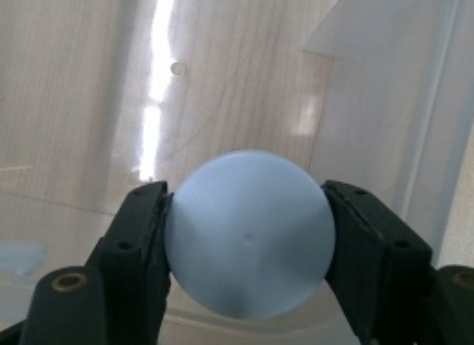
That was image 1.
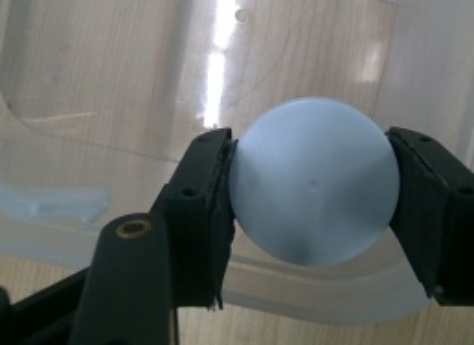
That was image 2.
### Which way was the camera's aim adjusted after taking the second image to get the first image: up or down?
Up

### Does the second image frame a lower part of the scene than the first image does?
Yes

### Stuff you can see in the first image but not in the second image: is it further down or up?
Up

